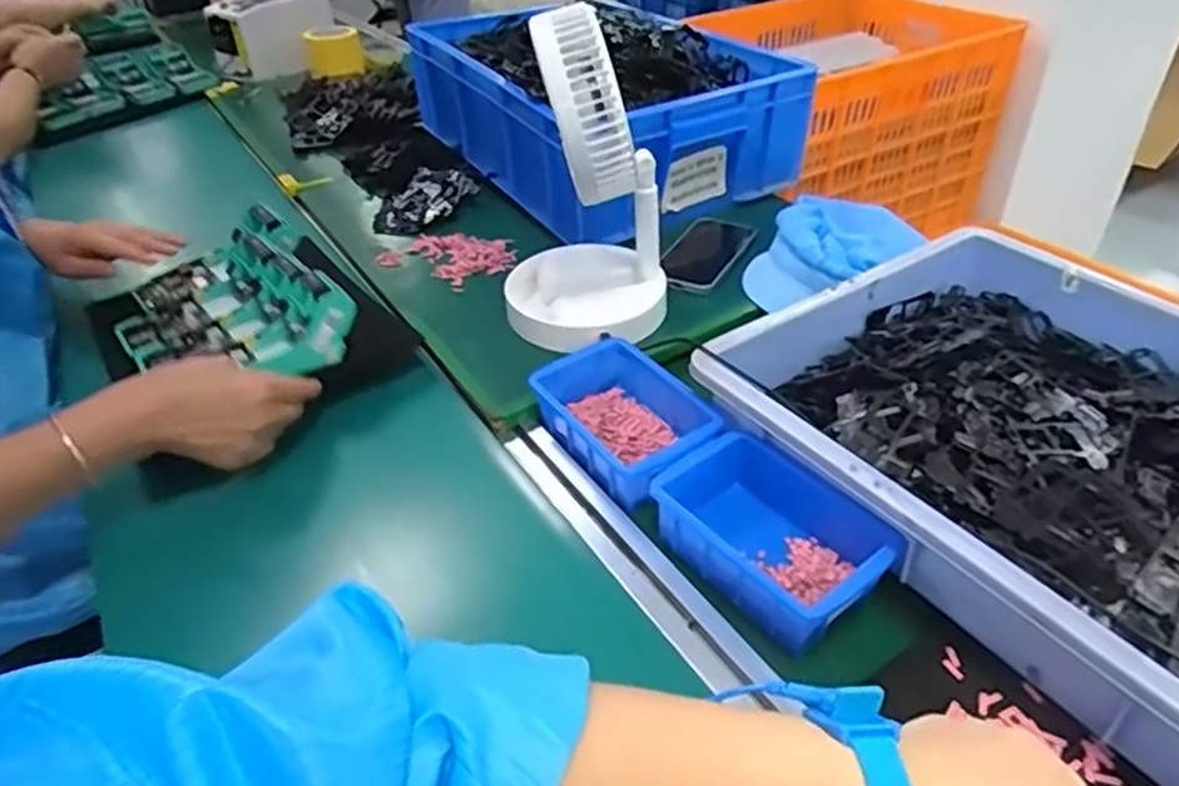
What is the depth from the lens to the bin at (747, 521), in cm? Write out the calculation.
Edge pixels: (684, 456), (854, 604)
True span across the line of sight ~ 15.6 cm
Span in the image = sqrt((854 - 684)**2 + (604 - 456)**2) = 225 px
Focal length ~ 770 px
Depth = focal length * true span / span in the image = 770 * 15.6 / 225 = 53.4 cm
